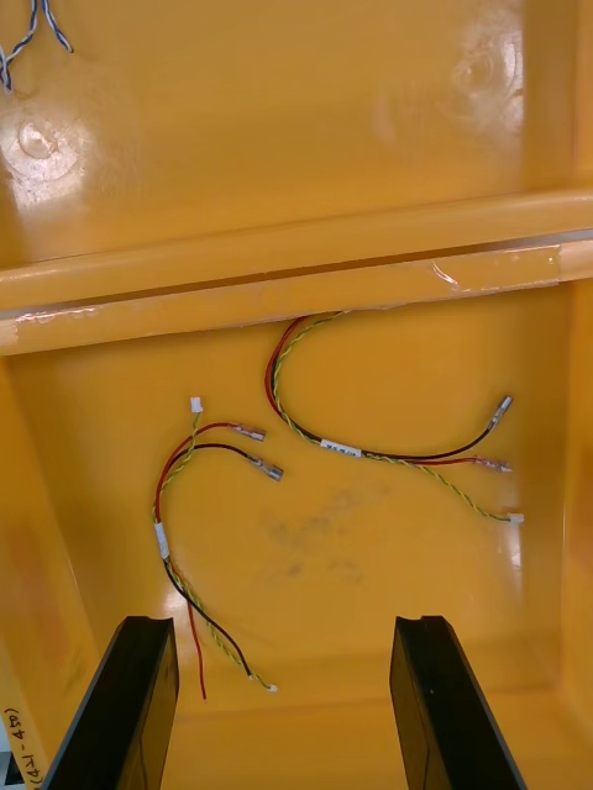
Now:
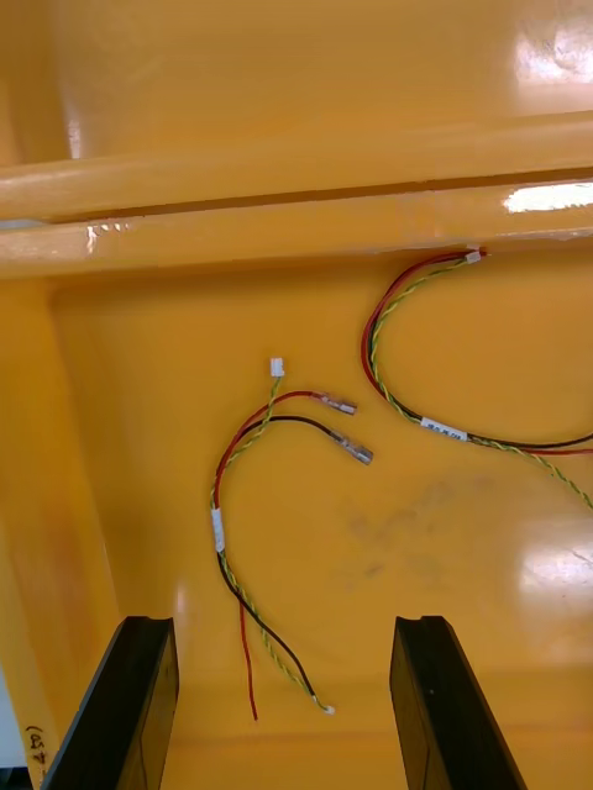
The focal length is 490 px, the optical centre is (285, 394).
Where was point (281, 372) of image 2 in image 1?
[199, 408]
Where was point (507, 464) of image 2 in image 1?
[398, 474]
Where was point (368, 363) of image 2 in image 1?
[272, 396]
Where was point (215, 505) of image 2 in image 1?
[157, 520]
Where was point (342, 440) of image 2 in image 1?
[257, 461]
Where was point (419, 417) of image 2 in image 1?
[319, 439]
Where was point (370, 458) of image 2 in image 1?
[280, 475]
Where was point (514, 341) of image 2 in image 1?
[392, 372]
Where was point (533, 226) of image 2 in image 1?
[354, 302]
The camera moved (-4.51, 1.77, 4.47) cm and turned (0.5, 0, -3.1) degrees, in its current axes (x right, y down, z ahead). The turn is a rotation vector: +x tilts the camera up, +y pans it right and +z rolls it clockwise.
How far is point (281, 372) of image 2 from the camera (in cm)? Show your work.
Same point in image 1: (199, 408)
Lens distortion: small
Without the rotation = (199, 408) rotated by (-0.5, 0, 3.1) degrees = (198, 408)
Shift in x = 198 - 281 = -83 px
Pixels from centre = 198 - 285 = -87 px
Depth = (focal length * move right - pixels from centre * move ahead) / shift = (490 * (-4.51) - (-87) * 4.47) / (-83) = (-2209.9 - (-388.89)) / (-83) = -1821.01 / (-83) = 21.9 cm
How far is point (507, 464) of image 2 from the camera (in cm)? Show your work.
Same point in image 1: (398, 474)
Lens distortion: small
Without the rotation = (398, 474) rotated by (-0.5, 0, 3.1) degrees = (394, 484)
Shift in x = 394 - 507 = -113 px
Pixels from centre = 394 - 285 = 109 px
Depth = (focal length * move right - pixels from centre * move ahead) / shift = (490 * (-4.51) - 109 * 4.47) / (-113) = (-2209.9 - 487.23) / (-113) = -2697.13 / (-113) = 23.9 cm
